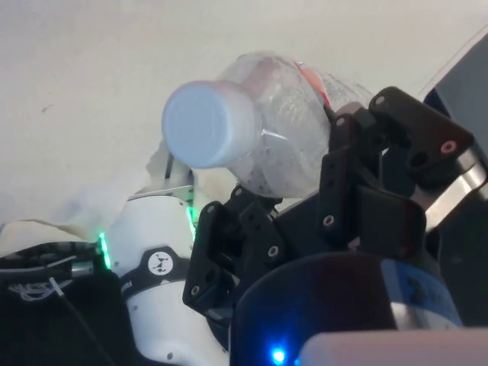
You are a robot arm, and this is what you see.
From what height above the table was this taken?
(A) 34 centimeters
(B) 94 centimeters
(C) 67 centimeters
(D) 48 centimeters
A
